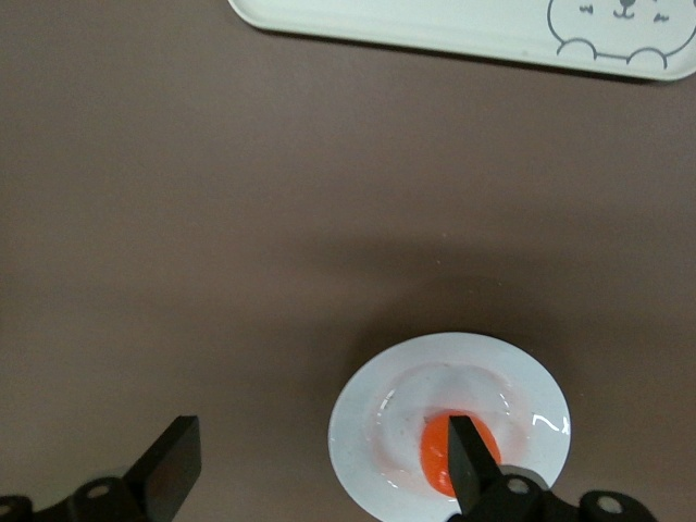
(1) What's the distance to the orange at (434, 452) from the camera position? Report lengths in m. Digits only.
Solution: 0.393
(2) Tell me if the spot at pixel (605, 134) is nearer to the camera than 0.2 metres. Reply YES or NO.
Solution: NO
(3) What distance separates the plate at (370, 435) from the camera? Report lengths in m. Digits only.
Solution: 0.419
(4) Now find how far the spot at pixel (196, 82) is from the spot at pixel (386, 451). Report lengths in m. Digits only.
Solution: 0.387
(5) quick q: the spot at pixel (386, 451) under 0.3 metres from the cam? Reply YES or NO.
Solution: NO
